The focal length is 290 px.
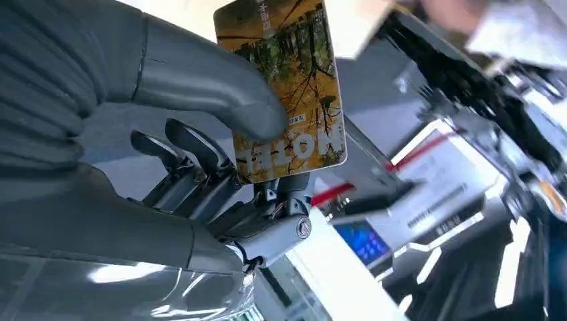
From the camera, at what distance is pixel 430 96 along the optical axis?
181.0 centimetres

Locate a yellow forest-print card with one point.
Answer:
(288, 86)

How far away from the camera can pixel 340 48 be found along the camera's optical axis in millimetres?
548

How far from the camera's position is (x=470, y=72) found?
1.79 meters

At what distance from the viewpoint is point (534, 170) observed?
1.47 meters

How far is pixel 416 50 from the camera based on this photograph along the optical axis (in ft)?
6.36

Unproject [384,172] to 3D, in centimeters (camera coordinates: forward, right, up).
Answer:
(145.1, 50.1, -5.0)

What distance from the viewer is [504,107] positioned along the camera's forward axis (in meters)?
1.67

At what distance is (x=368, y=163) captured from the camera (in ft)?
4.91

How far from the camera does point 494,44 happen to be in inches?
27.35

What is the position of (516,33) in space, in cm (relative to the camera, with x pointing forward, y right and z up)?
(65.2, 52.9, 29.6)
